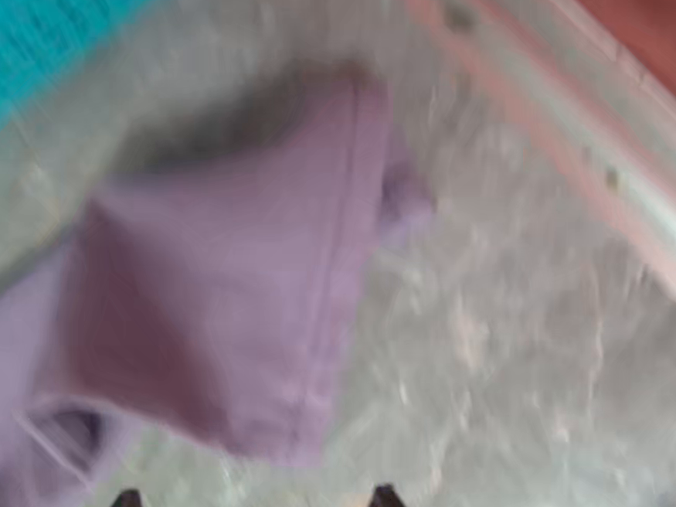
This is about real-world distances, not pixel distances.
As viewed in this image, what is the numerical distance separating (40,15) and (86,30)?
1.37 inches

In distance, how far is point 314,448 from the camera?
0.701ft

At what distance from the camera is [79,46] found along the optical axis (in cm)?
21.2

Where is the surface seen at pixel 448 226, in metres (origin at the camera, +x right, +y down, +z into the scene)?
(0.042, -0.011, 0.221)

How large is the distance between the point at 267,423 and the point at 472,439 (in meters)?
0.08

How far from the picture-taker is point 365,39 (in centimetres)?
22.6

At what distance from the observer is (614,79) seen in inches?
10.72

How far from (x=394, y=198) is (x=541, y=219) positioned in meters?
0.06

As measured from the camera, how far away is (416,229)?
0.723 feet

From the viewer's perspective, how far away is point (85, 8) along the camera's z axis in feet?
0.62

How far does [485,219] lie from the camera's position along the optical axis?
221 mm

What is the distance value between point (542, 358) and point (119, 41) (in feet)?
0.72

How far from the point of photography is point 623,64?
27.4 centimetres

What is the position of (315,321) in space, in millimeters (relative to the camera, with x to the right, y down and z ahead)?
(-11, 25, 214)

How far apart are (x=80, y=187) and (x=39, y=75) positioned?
49 millimetres

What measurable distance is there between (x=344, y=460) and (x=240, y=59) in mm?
164

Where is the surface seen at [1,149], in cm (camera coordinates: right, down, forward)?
(-15.9, -4.6, 22.1)

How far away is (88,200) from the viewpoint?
0.22 metres
